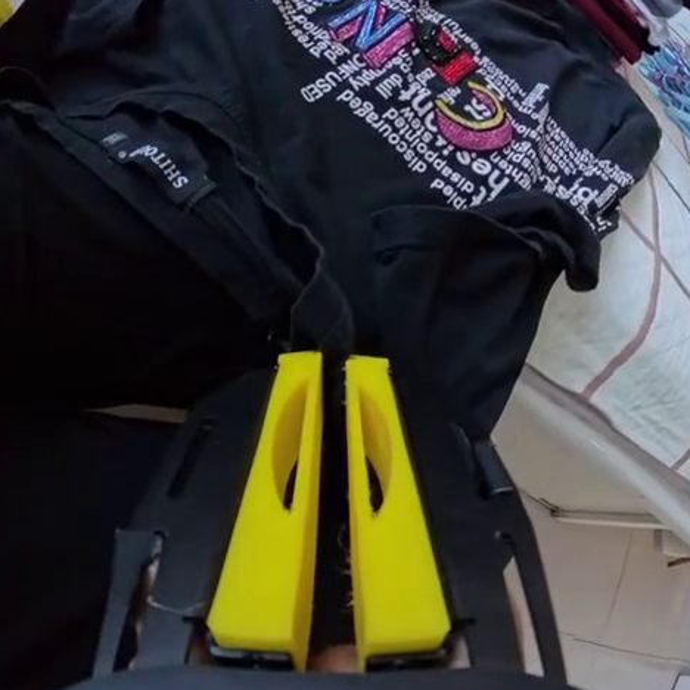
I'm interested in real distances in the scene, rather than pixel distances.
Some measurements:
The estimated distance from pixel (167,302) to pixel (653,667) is 2073 millimeters.
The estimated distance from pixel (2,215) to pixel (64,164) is 45 millimeters.
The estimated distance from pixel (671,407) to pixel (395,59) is 434 millimeters.
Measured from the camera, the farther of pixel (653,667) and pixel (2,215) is pixel (653,667).
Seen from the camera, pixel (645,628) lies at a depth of 1069 millimeters.
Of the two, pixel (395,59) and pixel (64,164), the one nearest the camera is pixel (64,164).
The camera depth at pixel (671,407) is 371 millimeters.
